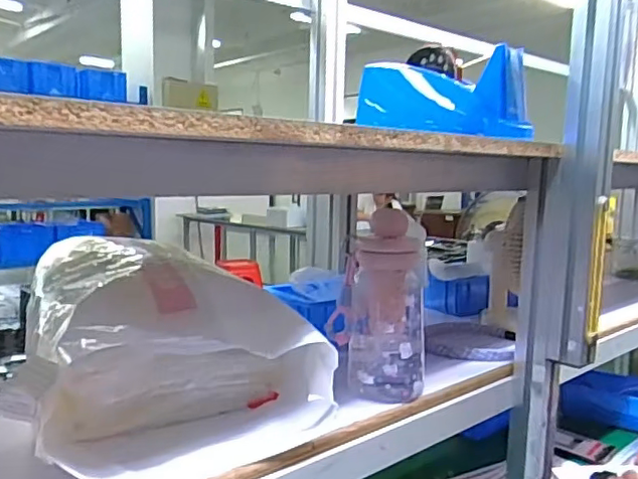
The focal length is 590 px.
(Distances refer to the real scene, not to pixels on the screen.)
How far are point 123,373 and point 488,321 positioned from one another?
0.55 metres

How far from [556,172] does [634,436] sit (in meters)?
0.58

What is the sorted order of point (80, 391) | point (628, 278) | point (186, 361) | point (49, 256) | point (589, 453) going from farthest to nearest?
point (628, 278) → point (589, 453) → point (49, 256) → point (186, 361) → point (80, 391)

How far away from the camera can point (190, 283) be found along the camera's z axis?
1.766ft

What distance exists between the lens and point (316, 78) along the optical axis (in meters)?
0.92

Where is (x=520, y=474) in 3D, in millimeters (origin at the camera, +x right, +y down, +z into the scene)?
(240, 280, 707)

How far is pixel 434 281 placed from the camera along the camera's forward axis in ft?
3.19

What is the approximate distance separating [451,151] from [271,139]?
0.20 m

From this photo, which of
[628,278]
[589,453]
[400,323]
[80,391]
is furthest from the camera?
[628,278]

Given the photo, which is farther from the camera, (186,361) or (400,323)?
(400,323)

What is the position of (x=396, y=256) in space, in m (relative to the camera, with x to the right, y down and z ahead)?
(0.078, 0.017, 0.592)

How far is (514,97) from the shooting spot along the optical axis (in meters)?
0.66

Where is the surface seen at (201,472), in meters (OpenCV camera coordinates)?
(-0.090, 0.178, 0.454)

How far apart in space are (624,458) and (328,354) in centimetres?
66.7

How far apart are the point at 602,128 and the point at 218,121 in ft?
1.45

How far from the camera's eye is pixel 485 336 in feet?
2.70

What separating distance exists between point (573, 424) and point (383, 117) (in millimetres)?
690

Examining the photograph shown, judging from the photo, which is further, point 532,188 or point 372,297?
point 532,188

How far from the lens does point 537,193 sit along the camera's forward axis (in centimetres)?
66.7

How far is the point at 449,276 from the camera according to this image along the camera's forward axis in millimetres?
958

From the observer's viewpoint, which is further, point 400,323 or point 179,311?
point 400,323

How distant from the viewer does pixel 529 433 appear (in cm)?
69.4

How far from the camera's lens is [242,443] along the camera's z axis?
0.49 m
